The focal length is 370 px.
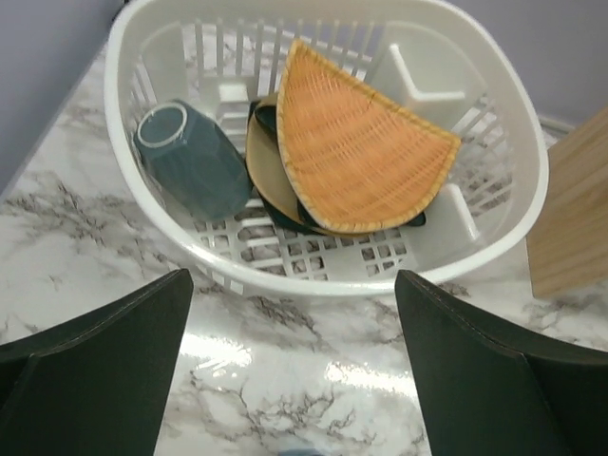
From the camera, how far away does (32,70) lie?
436 millimetres

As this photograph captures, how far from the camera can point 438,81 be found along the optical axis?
1.529ft

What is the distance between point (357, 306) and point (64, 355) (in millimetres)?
378

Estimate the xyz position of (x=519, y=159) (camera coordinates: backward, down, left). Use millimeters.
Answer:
(-382, -76, -220)

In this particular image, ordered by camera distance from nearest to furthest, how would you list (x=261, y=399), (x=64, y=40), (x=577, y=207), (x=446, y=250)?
(x=261, y=399) < (x=446, y=250) < (x=577, y=207) < (x=64, y=40)

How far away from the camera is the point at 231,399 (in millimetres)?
366

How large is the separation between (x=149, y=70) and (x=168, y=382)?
34.0 cm

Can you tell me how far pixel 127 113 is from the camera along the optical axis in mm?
306

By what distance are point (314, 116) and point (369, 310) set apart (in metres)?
0.231

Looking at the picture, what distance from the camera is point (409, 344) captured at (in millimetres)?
132

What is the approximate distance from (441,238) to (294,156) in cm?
18.7

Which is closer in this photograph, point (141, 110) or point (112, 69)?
point (112, 69)

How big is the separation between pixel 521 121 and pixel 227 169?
12.13 inches

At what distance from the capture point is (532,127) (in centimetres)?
37.3

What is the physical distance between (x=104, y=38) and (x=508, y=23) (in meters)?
0.589

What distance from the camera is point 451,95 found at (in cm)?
45.2

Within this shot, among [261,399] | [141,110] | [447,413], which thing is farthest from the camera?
[261,399]

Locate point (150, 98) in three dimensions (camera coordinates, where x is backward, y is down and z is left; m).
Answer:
(-0.378, -0.137, 0.160)

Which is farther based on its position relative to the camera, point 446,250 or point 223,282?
point 446,250

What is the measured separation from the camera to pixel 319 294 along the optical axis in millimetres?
259

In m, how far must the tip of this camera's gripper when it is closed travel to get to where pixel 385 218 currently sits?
0.237

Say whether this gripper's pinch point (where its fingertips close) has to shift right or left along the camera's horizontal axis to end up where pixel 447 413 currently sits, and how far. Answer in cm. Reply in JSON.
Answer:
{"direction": "right", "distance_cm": 4.3}

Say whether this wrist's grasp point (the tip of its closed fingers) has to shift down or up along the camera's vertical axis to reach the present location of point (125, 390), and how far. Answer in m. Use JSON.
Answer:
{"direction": "down", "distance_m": 0.023}

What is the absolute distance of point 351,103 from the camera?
0.445 metres

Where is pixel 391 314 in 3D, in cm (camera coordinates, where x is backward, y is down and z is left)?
(-43.5, 9.6, -10.0)

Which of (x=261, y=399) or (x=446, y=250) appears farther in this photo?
(x=446, y=250)

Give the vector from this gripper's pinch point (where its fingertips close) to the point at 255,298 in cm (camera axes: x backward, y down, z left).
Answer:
(-26.2, 5.4, 5.0)
